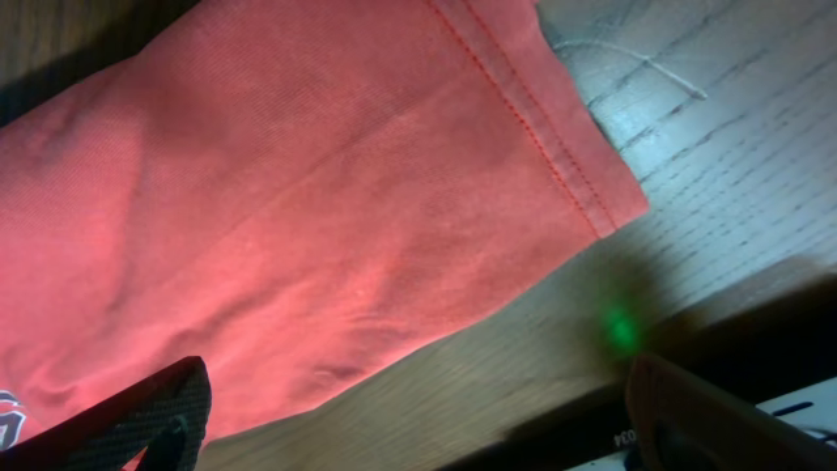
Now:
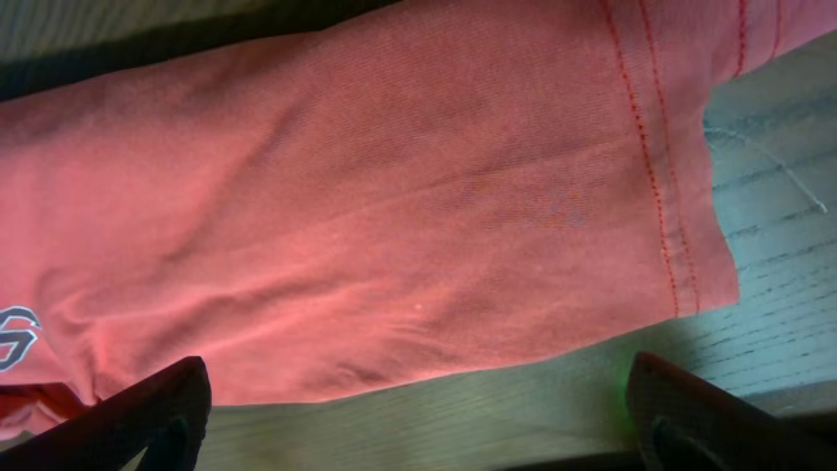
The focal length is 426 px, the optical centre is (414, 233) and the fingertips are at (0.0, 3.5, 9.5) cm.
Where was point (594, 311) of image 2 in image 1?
[519, 253]
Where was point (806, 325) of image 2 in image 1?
[733, 213]
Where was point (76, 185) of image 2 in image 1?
out of view
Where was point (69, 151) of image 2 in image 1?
out of view
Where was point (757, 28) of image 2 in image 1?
out of view
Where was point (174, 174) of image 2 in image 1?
[70, 225]
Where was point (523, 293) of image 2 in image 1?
[445, 253]
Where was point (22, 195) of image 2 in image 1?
out of view
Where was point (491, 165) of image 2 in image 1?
[354, 135]
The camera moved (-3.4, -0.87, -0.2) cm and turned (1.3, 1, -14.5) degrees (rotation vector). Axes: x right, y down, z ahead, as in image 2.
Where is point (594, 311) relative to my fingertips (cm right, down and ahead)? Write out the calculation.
In image 1: (519, 253)
Lens distortion: small
Corrected for the turn = (519, 253) rotated by (-1.3, -1, 14.5) degrees = (502, 287)
Shift in x = 502 - 594 = -92 px
Pixels from centre = 502 - 414 = 88 px
Depth = (focal length × move right - pixels from centre × move ahead) / shift = (426 × (-3.4) - 88 × (-0.2)) / (-92) = (-1448.4 - (-17.6)) / (-92) = -1430.8 / (-92) = 15.6 cm
Right of the camera = (x - centre x) × depth / focal length = (594 - 414) × 15.6 / 426 = 6.6 cm
Down from the camera = (y - centre y) × depth / focal length = (311 - 233) × 15.6 / 426 = 2.9 cm
From the fingertips = (right, down, depth) - fingertips = (6.6, 2.9, 15.6) - (0.0, 3.5, 9.5) = (6.6, -0.6, 6.1) cm
Between the fingers? no
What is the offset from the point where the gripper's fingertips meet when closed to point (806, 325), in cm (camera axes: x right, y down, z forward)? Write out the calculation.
In image 1: (733, 213)
Lens distortion: small
Corrected for the turn = (733, 213) rotated by (-1.3, -1, 14.5) degrees = (716, 301)
Shift in x = 716 - 806 = -90 px
Pixels from centre = 716 - 414 = 302 px
Depth = (focal length × move right - pixels from centre × move ahead) / shift = (426 × (-3.4) - 302 × (-0.2)) / (-90) = (-1448.4 - (-60.4)) / (-90) = -1388 / (-90) = 15.4 cm
Right of the camera = (x - centre x) × depth / focal length = (806 - 414) × 15.4 / 426 = 14.2 cm
Down from the camera = (y - centre y) × depth / focal length = (325 - 233) × 15.4 / 426 = 3.3 cm
From the fingertips = (right, down, depth) - fingertips = (14.2, 3.3, 15.4) - (0.0, 3.5, 9.5) = (14.2, -0.2, 5.9) cm
Between the fingers? no
